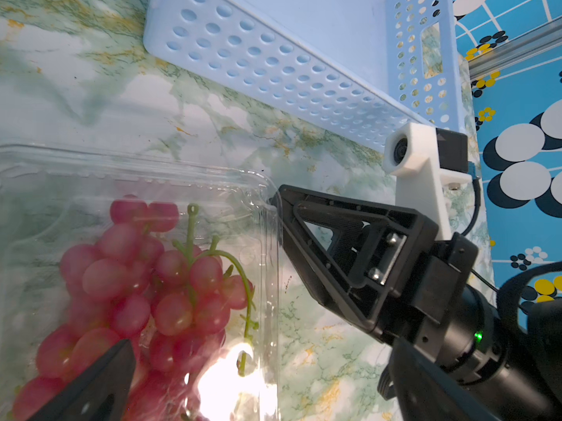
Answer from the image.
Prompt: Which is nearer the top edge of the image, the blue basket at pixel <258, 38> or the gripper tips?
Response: the blue basket at pixel <258, 38>

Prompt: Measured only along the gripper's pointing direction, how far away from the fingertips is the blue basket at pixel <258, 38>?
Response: approximately 4.8 inches

